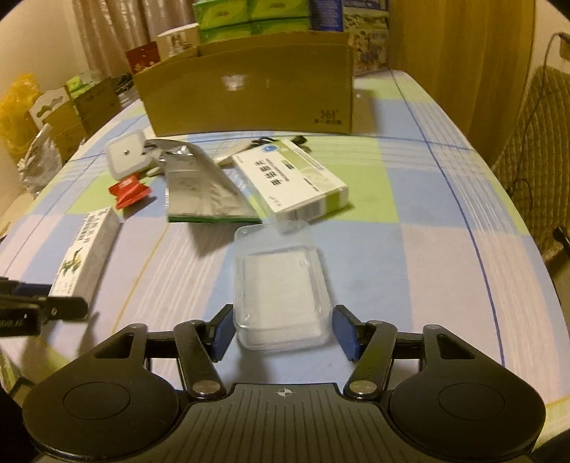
Question: Camera distance of the spot at pixel (439, 94)? Use m.
Answer: 0.621 m

Question: The spot at pixel (226, 86) is how far from the camera? Use m.
Answer: 0.318 m

Question: Which sits in front relative to the camera, the spot at pixel (306, 227) or the spot at pixel (281, 117)?
Answer: the spot at pixel (306, 227)

Question: From the camera, how far is the spot at pixel (469, 357)? Use m.
Answer: 0.062 m

